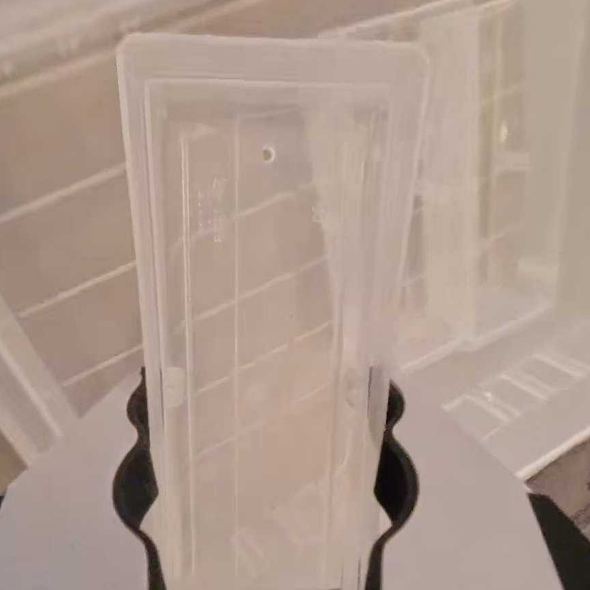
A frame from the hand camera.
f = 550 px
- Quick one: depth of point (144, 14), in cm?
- 21.9 cm.
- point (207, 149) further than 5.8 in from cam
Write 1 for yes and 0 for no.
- 1
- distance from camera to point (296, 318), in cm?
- 13.5 cm.
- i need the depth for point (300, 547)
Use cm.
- 14.2 cm.
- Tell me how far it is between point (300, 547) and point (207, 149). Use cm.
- 13.9 cm.
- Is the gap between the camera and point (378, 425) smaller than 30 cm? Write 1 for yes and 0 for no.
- 1
